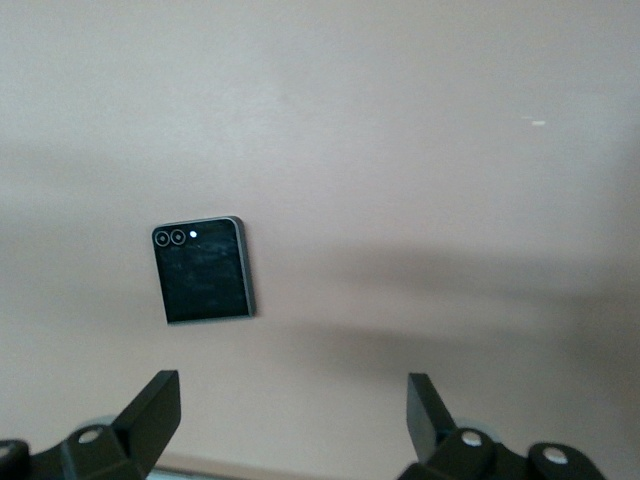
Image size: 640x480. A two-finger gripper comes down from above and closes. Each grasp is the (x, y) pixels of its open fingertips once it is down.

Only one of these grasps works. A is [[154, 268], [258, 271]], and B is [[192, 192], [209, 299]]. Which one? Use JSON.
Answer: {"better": "A", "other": "finger_hits_object"}

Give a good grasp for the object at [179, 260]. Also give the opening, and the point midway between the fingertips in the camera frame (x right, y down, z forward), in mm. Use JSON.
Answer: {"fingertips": [[155, 275], [257, 266]], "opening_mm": 90, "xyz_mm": [-97, 25, 321]}

